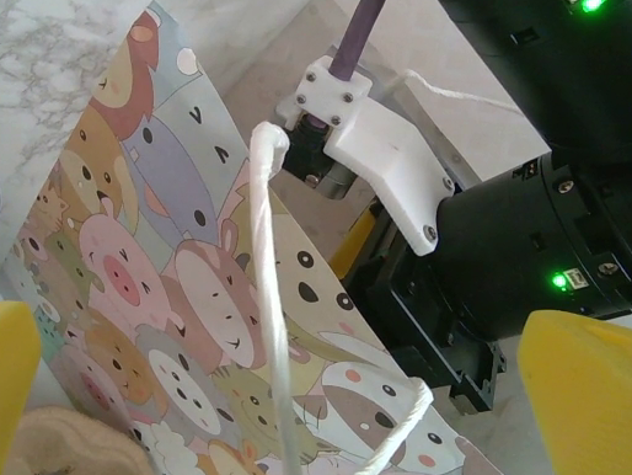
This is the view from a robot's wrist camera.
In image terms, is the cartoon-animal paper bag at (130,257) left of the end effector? Yes
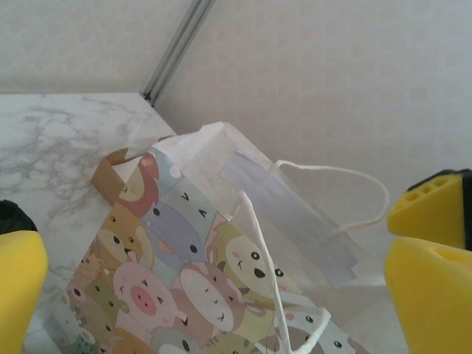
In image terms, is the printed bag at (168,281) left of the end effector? Yes
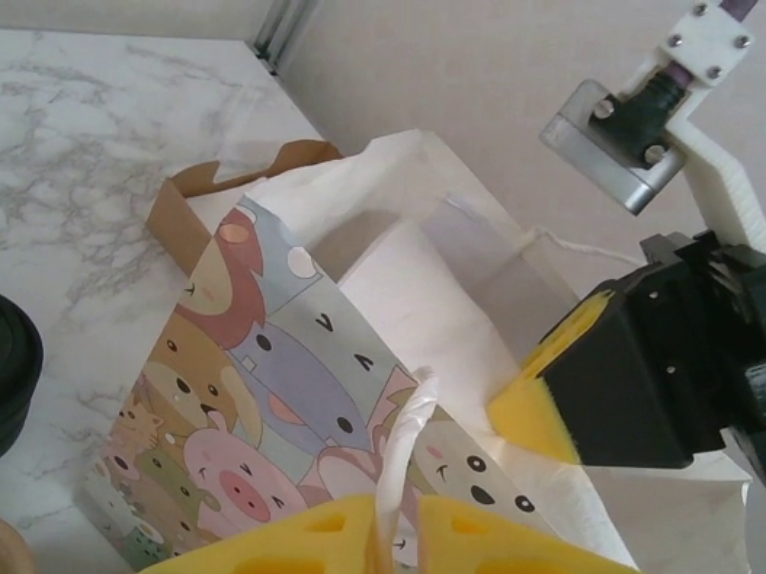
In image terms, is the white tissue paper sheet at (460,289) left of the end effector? No
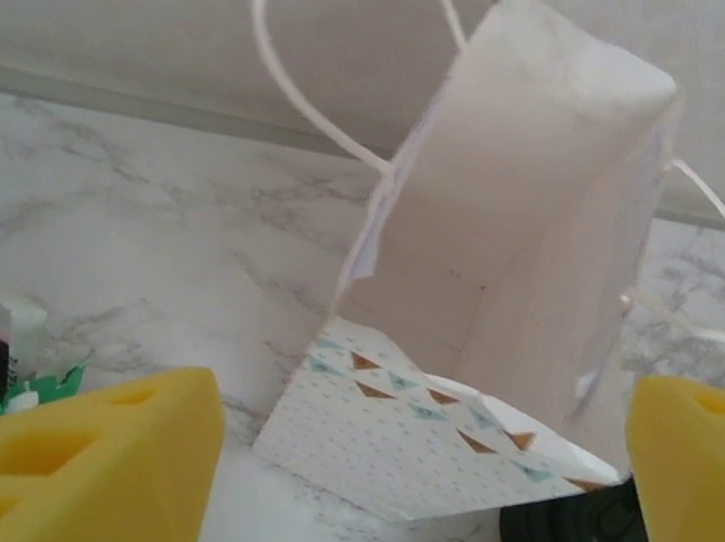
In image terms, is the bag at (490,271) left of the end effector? No
